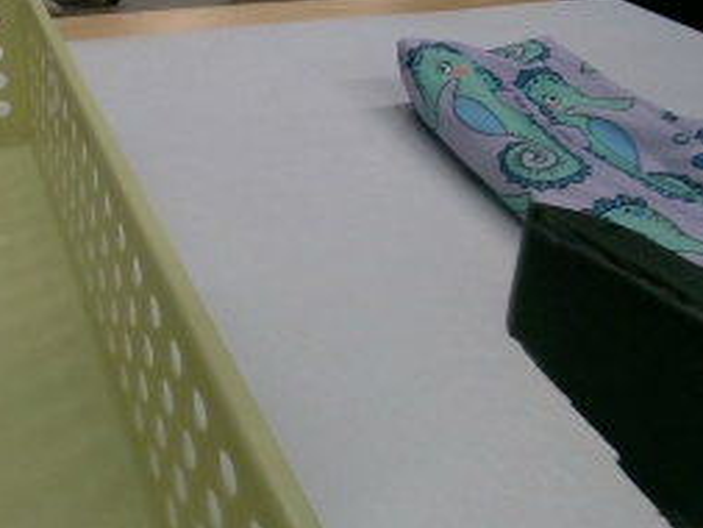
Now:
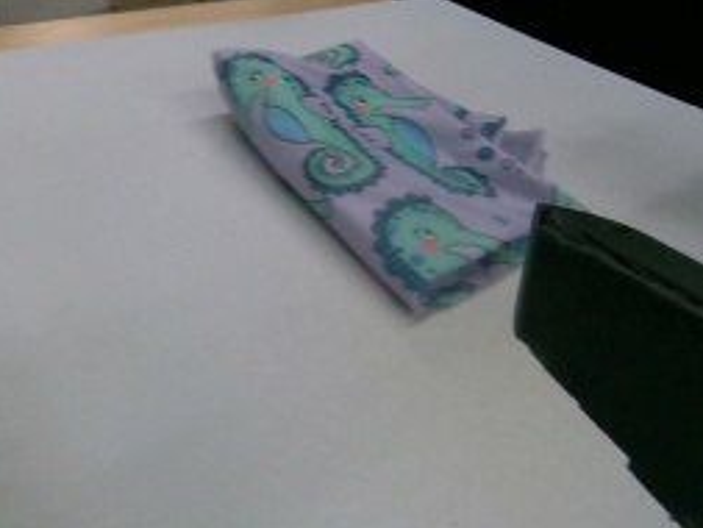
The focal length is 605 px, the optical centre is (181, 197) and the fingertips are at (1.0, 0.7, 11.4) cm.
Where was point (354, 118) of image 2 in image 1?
[549, 114]
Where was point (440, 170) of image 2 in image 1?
[647, 175]
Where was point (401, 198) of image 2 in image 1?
[611, 199]
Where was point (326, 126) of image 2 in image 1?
[522, 120]
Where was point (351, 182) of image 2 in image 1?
[554, 178]
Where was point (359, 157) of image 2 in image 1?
[561, 153]
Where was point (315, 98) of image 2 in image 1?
[508, 92]
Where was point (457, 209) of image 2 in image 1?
[676, 215]
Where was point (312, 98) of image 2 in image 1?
[505, 92]
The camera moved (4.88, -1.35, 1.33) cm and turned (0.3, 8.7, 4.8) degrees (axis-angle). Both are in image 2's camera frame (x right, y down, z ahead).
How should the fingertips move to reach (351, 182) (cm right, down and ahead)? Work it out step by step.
In image 1: (554, 178)
Lens distortion: small
With the camera's turn undone = (554, 178) rotated by (-0.3, -8.7, -4.8) degrees = (435, 157)
Disparity in x = 435 - 351 = 84 px
Pixels from centre = 435 - 181 = 254 px
Depth = (focal length * move right - pixels from centre * move ahead) / disparity = (605 * 4.88 - 254 * 1.33) / 84 = (2952.4 - 337.82) / 84 = 2614.58 / 84 = 31.1 cm
Right of the camera = (x - centre x) * depth / focal length = (351 - 181) * 31.1 / 605 = 8.7 cm
Down from the camera = (y - centre y) * depth / focal length = (182 - 197) * 31.1 / 605 = -0.8 cm
Offset = (right, down, depth) - fingertips = (8.7, -0.8, 31.1) - (1.0, 0.7, 11.4) = (7.7, -1.5, 19.7) cm
Between the fingers? no
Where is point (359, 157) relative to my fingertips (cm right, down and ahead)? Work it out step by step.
In image 1: (561, 153)
Lens distortion: small
With the camera's turn undone = (561, 153) rotated by (-0.3, -8.7, -4.8) degrees = (439, 134)
Disparity in x = 439 - 359 = 80 px
Pixels from centre = 439 - 181 = 258 px
Depth = (focal length * move right - pixels from centre * move ahead) / disparity = (605 * 4.88 - 258 * 1.33) / 80 = (2952.4 - 343.14) / 80 = 2609.26 / 80 = 32.6 cm
Right of the camera = (x - centre x) * depth / focal length = (359 - 181) * 32.6 / 605 = 9.6 cm
Down from the camera = (y - centre y) * depth / focal length = (157 - 197) * 32.6 / 605 = -2.2 cm
Offset = (right, down, depth) - fingertips = (9.6, -2.2, 32.6) - (1.0, 0.7, 11.4) = (8.6, -2.9, 21.2) cm
Between the fingers? no
